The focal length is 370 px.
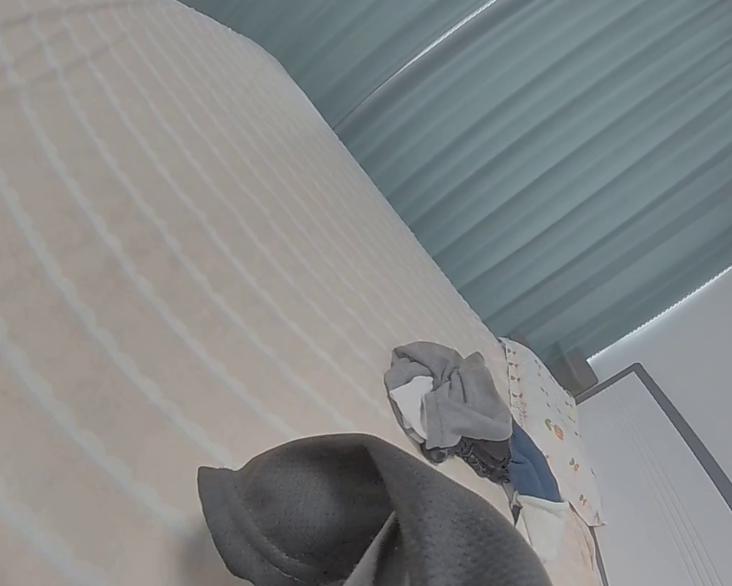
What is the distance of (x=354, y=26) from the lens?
1591mm

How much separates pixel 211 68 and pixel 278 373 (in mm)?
806

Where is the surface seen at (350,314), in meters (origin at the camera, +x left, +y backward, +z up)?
(0.028, -0.670, -0.038)

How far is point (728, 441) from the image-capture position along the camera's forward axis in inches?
28.84

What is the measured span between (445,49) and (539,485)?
1731 mm

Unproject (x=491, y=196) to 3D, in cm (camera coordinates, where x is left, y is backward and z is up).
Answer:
(-56.9, -163.8, 45.1)

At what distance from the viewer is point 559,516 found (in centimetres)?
58.5

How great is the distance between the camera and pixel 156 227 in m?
0.426

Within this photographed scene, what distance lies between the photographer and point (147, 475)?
26.1 cm

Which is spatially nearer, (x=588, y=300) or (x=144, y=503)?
(x=144, y=503)

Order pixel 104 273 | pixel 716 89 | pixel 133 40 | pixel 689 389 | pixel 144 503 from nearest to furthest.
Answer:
pixel 144 503 → pixel 104 273 → pixel 133 40 → pixel 689 389 → pixel 716 89

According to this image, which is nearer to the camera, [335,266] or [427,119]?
[335,266]

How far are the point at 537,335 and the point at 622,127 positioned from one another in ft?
3.593

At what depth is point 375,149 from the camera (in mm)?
1736

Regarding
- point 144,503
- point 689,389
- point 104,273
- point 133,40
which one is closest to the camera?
point 144,503

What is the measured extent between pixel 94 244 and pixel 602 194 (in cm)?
180.5

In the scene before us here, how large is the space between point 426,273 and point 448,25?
1.179 m

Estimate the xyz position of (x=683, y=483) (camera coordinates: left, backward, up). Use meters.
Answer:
(-0.890, -0.748, -0.550)

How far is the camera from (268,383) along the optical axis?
1.385 ft

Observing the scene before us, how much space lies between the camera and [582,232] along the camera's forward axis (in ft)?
5.097

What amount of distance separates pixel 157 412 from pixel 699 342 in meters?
1.760

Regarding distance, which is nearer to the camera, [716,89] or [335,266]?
[335,266]

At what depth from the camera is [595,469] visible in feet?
3.460
